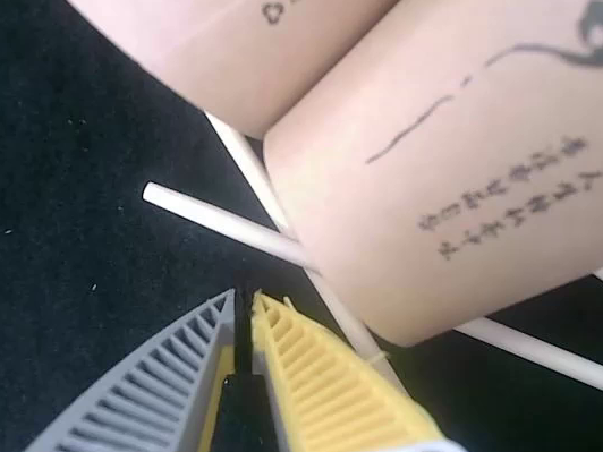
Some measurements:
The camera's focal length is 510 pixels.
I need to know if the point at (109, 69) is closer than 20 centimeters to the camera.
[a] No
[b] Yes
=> b
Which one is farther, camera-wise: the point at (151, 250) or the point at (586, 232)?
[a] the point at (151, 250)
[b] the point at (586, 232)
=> a
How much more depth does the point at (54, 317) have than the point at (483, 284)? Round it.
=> 6 centimeters.
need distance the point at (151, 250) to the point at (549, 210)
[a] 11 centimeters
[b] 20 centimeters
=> a
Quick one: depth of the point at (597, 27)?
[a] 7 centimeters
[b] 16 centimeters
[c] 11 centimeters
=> a
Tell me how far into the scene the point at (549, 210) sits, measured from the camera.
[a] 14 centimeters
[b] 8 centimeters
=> b
